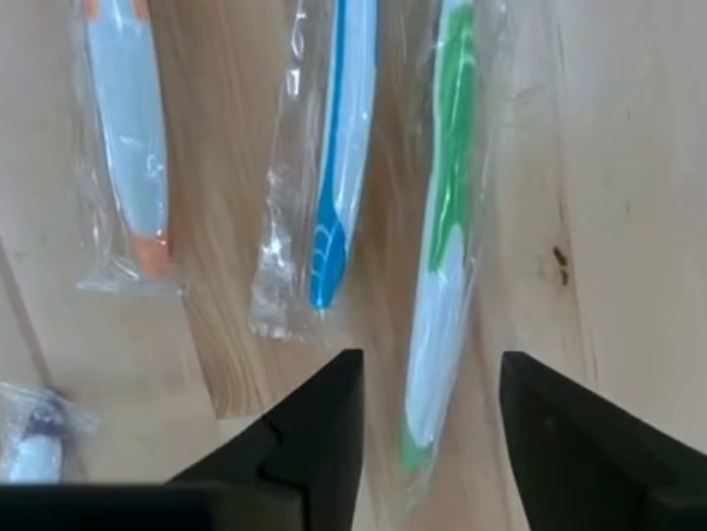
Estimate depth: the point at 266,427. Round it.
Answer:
3 in
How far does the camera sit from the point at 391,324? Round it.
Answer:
6 in
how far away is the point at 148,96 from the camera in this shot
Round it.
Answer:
5 in
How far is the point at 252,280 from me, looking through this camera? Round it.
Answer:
6 in
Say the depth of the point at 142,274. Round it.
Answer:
6 in
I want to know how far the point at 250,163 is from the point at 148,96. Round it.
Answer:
1 in
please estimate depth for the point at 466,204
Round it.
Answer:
6 in
